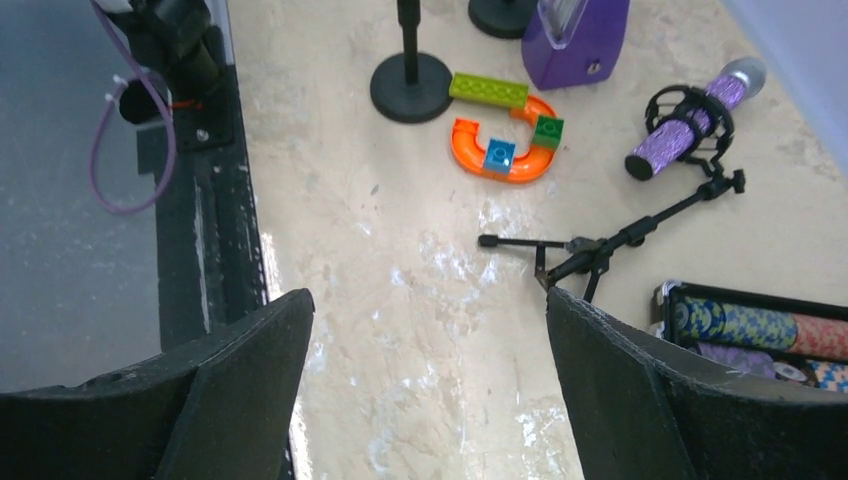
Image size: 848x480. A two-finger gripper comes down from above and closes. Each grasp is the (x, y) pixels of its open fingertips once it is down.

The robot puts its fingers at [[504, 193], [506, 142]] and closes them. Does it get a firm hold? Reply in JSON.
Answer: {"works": true}

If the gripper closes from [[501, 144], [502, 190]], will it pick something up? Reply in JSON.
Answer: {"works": true}

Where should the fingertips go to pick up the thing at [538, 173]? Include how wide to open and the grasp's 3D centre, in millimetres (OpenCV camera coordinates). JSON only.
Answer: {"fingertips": [[484, 122], [486, 181]], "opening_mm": 84, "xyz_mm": [65, -115, 527]}

